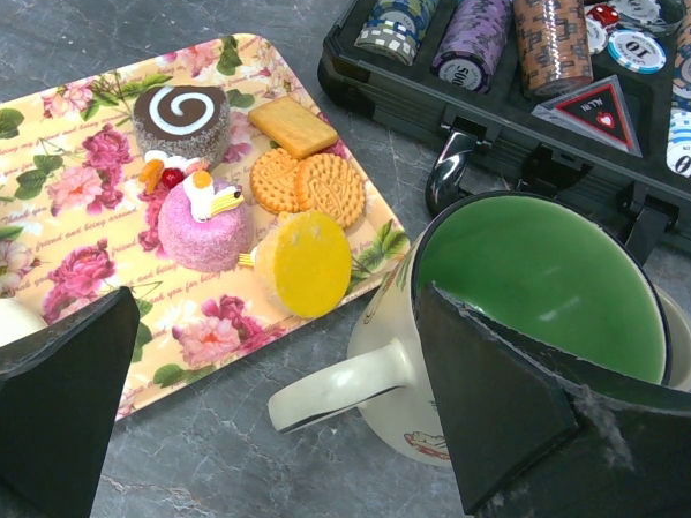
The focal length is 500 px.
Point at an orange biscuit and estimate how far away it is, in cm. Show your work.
Pixel: (329, 188)
Edges: (298, 173), (363, 202)
Size in pixels = √((363 - 298)² + (202 - 173)²) = 71 px
Real size ≈ 4.4 cm
Depth = focal length × real size / size in pixels = 500 × 4.4 / 71 = 31.0 cm
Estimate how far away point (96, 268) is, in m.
0.283
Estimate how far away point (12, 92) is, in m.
0.339
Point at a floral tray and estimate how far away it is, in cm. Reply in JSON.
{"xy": [34, 160], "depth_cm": 31.2}
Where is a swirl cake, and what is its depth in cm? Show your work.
Pixel: (180, 113)
Edges: (134, 126), (228, 126)
Size in pixels = 228 - 134 = 94 px
Real size ≈ 5.5 cm
Depth = focal length × real size / size in pixels = 500 × 5.5 / 94 = 29.3 cm
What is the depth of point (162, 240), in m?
0.286
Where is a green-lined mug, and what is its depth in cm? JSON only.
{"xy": [509, 252], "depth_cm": 23.9}
